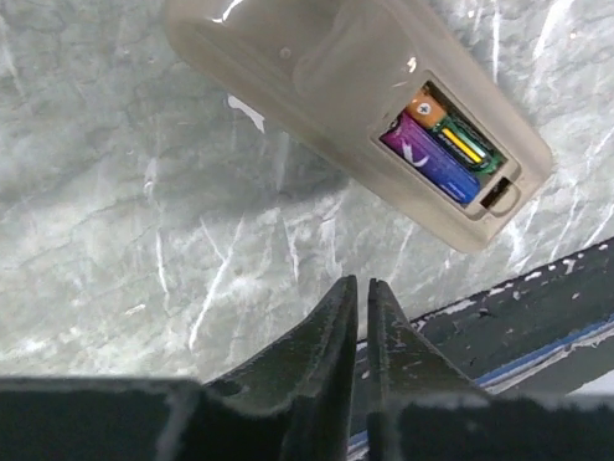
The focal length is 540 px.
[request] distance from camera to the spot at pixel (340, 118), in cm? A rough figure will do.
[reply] approximately 14 cm
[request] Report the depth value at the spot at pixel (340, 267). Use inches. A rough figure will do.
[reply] approximately 8 in
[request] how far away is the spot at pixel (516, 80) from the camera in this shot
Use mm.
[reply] approximately 175 mm
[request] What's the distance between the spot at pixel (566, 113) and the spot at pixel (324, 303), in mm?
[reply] approximately 132 mm
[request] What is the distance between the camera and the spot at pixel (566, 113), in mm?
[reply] approximately 191 mm
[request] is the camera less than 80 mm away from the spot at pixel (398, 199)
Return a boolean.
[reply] false
